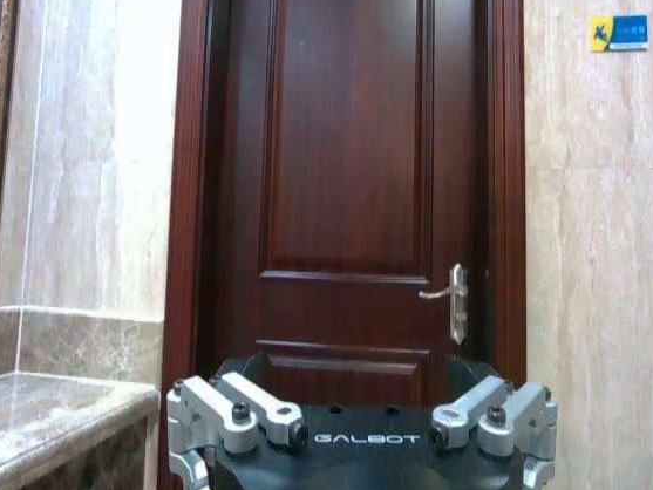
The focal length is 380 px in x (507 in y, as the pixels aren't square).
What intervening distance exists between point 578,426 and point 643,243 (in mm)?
338

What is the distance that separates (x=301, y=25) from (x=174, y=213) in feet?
1.700

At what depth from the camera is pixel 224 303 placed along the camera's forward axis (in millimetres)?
1018

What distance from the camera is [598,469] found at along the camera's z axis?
807mm

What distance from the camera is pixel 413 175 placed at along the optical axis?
992 millimetres

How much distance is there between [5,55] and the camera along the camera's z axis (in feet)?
3.002

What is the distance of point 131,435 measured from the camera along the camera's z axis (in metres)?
0.849

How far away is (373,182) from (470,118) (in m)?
0.283

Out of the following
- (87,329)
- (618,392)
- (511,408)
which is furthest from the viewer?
(87,329)

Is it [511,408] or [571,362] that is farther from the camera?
[571,362]

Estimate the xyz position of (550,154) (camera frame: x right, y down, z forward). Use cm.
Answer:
(52.0, -15.8, 86.5)

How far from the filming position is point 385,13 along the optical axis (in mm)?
1033

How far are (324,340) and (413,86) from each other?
21.94 inches

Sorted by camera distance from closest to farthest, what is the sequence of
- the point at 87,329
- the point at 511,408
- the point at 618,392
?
the point at 511,408 < the point at 618,392 < the point at 87,329

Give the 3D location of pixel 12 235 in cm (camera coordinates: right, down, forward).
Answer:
(-77.7, -1.9, 96.0)

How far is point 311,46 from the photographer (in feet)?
3.444

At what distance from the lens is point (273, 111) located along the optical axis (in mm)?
1046

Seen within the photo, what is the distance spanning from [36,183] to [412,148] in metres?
0.980

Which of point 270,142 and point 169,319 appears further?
point 270,142

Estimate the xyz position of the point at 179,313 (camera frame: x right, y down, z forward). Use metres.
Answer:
(-0.346, 0.121, 0.913)

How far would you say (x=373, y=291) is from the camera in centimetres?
98.3

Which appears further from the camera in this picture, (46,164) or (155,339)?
(46,164)

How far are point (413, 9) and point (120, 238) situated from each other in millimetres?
889
